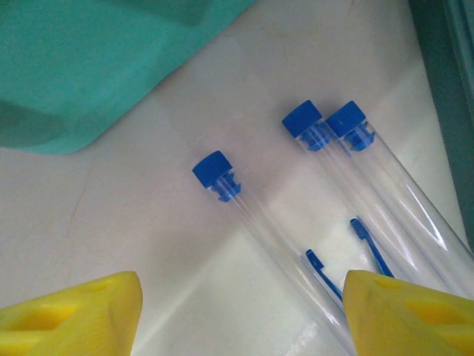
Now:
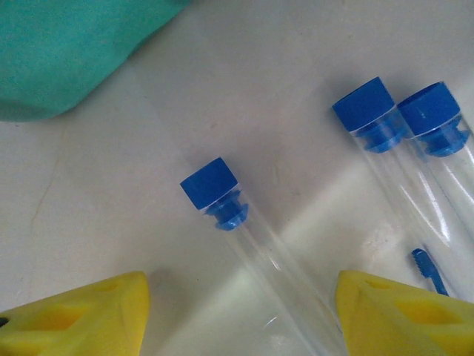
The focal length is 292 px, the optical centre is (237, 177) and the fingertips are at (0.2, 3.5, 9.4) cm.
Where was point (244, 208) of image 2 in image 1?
[238, 185]
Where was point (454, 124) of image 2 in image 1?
[364, 127]
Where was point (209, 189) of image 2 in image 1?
[211, 172]
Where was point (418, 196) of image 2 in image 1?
[348, 181]
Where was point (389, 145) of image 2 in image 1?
[322, 144]
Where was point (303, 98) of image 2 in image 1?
[262, 117]
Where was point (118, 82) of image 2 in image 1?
[140, 109]
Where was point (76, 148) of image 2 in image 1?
[105, 158]
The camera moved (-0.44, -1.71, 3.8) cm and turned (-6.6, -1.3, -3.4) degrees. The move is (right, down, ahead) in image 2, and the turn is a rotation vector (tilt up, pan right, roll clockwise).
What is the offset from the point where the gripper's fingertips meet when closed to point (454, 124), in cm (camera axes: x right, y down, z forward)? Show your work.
Match in image 1: (364, 127)
Lens distortion: small
Without the rotation = (364, 127) rotated by (6.6, 1.3, 3.4) degrees = (379, 99)
Disparity in x = 379 − 454 = -75 px
Pixels from centre = 379 − 237 = 142 px
Depth = (focal length × move right − pixels from centre × move ahead) ÷ disparity = (292 × (-0.44) − 142 × 3.8) ÷ (-75) = (-128.48 − 539.6) ÷ (-75) = -668.08 ÷ (-75) = 8.9 cm
Right of the camera = (x − centre x) × depth ÷ focal length = (454 − 237) × 8.9 ÷ 292 = 6.6 cm
Down from the camera = (y − centre y) × depth ÷ focal length = (124 − 177) × 8.9 ÷ 292 = -1.6 cm
From the fingertips = (right, down, depth) − fingertips = (6.6, -1.6, 8.9) − (0.2, 3.5, 9.4) = (6.4, -5.1, -0.5) cm
If I closed now, would that point be between the fingertips? no
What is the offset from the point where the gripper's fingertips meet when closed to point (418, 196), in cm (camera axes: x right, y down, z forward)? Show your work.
Match in image 1: (348, 181)
Lens distortion: small
Without the rotation = (348, 181) rotated by (6.6, 1.3, 3.4) degrees = (357, 154)
Disparity in x = 357 − 418 = -61 px
Pixels from centre = 357 − 237 = 120 px
Depth = (focal length × move right − pixels from centre × move ahead) ÷ disparity = (292 × (-0.44) − 120 × 3.8) ÷ (-61) = (-128.48 − 456) ÷ (-61) = -584.48 ÷ (-61) = 9.6 cm
Right of the camera = (x − centre x) × depth ÷ focal length = (418 − 237) × 9.6 ÷ 292 = 6.0 cm
Down from the camera = (y − centre y) × depth ÷ focal length = (196 − 177) × 9.6 ÷ 292 = 0.6 cm
From the fingertips = (right, down, depth) − fingertips = (6.0, 0.6, 9.6) − (0.2, 3.5, 9.4) = (5.8, -2.9, 0.2) cm
If I closed now, would that point be between the fingertips? no
